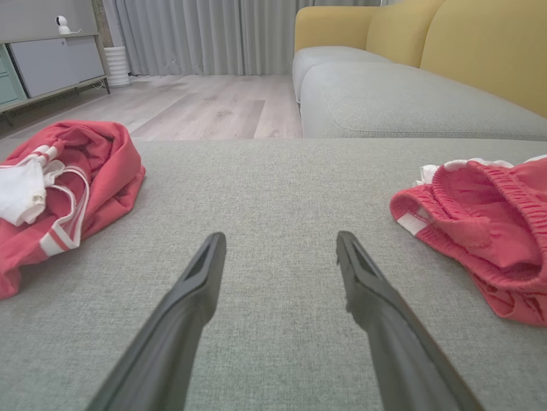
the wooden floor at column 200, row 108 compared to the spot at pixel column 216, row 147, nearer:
the spot at pixel column 216, row 147
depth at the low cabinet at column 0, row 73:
1577 mm
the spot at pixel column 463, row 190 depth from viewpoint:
199 mm
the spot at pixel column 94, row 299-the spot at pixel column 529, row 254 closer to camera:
the spot at pixel column 529, row 254
